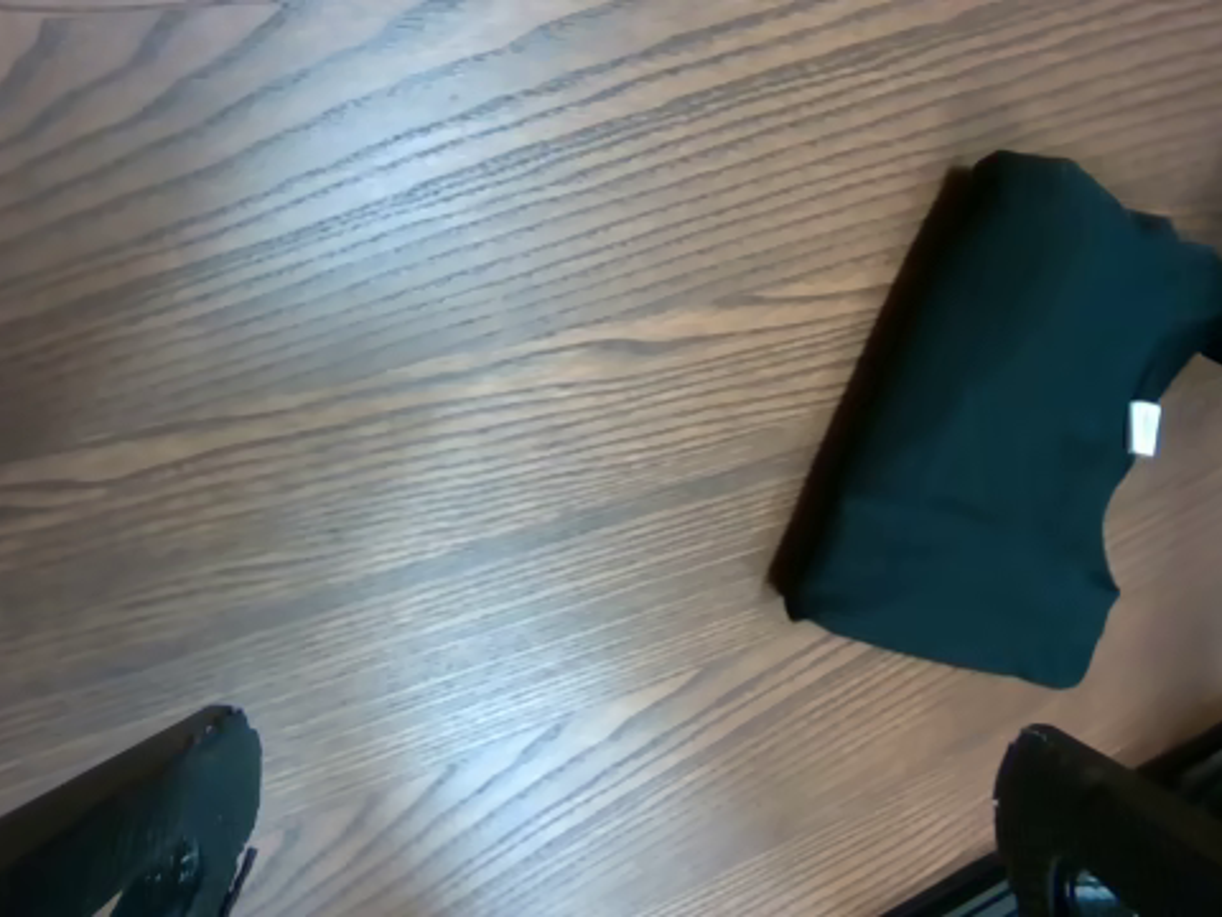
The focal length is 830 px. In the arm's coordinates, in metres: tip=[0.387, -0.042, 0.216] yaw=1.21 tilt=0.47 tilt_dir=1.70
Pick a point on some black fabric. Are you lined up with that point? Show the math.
Black fabric: pixel (1070, 304)
Going straight down, the gripper lands at: (373, 415)
Offset right in the image ≈ 0.291 m
Offset up in the image ≈ 0.037 m
Image right, in the arm's axes = (cos(yaw), sin(yaw)) = (cos(1.21), sin(1.21)) = (0.353, 0.936)
Image up, in the arm's axes = (-sin(yaw), cos(yaw)) = (-0.936, 0.353)
Move = offset right · image right + offset up · image up = 0.291 · (0.353, 0.936) + 0.037 · (-0.936, 0.353) = (0.068, 0.285) m
Goal = tip + move = (0.387, -0.042) + (0.068, 0.285) = (0.455, 0.243) m
Length of the move = √(0.068² + 0.285²) = 0.293 m
Lined up (within 0.02 m)? 0.293 ≥ 0.02, so no
